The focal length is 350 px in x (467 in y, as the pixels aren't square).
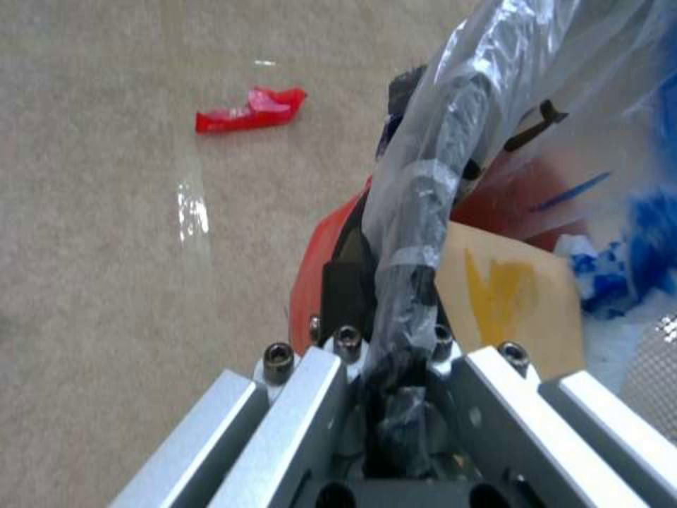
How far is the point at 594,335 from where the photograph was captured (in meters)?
0.199

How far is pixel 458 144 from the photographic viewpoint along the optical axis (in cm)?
10.4

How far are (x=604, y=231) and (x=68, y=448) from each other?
52.2 centimetres

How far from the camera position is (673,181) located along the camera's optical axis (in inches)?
6.63

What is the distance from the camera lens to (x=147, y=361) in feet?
1.460

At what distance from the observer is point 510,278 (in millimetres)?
185

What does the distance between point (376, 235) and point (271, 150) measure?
23.23 inches

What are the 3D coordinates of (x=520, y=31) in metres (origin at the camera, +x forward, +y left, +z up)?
(0.113, -0.060, 0.055)

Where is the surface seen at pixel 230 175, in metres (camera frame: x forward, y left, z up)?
(0.617, 0.192, 0.105)

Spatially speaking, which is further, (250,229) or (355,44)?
(355,44)

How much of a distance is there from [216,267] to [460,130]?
0.486 metres

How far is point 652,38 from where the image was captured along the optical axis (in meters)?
0.160

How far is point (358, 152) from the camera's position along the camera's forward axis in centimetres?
75.6

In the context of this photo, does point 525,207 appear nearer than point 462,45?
No

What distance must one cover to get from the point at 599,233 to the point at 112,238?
0.566 meters

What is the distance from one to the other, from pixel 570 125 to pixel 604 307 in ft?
0.267

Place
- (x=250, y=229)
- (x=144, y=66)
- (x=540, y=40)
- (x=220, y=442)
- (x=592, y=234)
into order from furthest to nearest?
(x=144, y=66) > (x=250, y=229) > (x=592, y=234) > (x=540, y=40) > (x=220, y=442)

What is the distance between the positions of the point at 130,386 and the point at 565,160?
0.483m

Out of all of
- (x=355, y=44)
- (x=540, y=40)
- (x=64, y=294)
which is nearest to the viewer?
(x=540, y=40)

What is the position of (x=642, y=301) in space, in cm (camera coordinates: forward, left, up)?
(18.6, -16.6, -2.0)

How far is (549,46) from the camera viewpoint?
0.384 feet

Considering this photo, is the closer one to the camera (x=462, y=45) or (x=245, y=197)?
(x=462, y=45)

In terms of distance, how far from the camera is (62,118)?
0.553 metres
